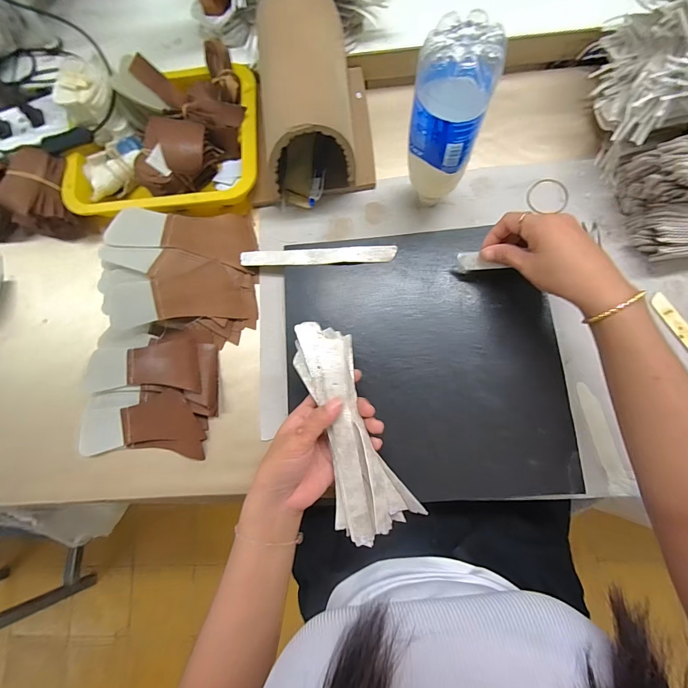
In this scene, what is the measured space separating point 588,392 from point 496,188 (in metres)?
0.268

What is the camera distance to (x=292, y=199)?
0.462m

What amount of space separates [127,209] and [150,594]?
3.965 ft

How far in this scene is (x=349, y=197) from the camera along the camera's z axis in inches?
18.27

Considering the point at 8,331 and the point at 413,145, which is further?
the point at 8,331

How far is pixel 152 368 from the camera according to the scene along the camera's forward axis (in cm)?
42.4

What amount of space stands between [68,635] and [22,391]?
1.091 m

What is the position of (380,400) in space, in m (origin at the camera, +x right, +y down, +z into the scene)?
(0.041, 0.063, 0.399)

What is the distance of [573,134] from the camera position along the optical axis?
1.480 feet

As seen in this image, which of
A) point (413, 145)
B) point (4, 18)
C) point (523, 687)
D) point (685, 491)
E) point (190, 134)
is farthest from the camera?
point (4, 18)

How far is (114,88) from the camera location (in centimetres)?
42.9

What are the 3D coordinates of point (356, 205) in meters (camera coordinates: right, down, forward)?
(0.016, -0.180, 0.462)

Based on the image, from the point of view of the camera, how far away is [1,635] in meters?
1.047

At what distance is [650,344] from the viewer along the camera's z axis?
28.4 centimetres

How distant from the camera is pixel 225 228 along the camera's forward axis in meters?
0.459

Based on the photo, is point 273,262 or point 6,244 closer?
point 273,262

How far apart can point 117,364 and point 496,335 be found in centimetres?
45.4

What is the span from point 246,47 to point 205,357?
0.406m

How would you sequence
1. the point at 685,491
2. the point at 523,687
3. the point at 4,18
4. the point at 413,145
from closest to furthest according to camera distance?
1. the point at 523,687
2. the point at 685,491
3. the point at 413,145
4. the point at 4,18

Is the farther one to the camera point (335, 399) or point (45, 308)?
point (45, 308)

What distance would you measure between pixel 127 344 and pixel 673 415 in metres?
0.550

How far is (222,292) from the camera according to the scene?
0.446 m

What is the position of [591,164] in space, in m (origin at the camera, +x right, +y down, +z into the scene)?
(0.308, -0.224, 0.442)
